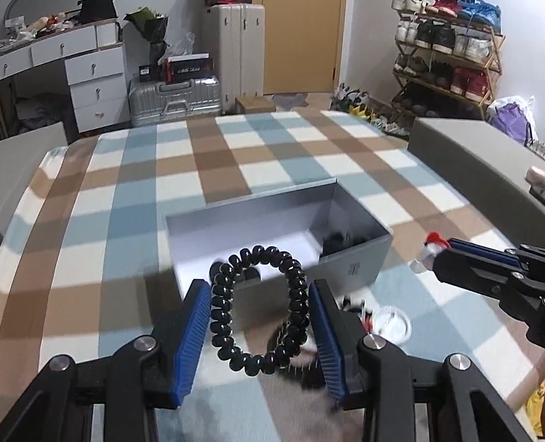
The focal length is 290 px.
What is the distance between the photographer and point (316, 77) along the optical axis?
232.7 centimetres

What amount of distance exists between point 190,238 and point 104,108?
61.95 inches

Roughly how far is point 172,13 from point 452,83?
1803 millimetres

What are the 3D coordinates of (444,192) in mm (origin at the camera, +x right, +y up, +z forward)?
(285, 46, 425)

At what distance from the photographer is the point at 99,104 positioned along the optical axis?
136.9 cm

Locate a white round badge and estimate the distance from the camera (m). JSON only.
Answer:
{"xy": [393, 321], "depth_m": 0.241}

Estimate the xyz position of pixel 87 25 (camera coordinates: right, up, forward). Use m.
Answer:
(-0.959, 1.029, 1.055)

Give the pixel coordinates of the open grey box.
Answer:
(278, 243)

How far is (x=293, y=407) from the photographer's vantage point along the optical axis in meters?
0.183

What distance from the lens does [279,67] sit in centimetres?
215.1

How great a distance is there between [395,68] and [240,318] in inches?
70.92

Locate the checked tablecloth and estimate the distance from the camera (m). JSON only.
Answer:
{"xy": [240, 162], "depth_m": 0.457}

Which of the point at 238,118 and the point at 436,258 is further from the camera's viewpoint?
the point at 238,118

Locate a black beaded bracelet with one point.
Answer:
(259,312)

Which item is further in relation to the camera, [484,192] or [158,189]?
[484,192]

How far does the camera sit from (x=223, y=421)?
0.171 m

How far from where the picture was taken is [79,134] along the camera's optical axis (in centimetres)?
145.7

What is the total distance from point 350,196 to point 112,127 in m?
1.672

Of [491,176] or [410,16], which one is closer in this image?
[491,176]

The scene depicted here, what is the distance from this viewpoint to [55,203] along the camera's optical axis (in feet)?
1.146

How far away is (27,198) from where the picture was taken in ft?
1.066
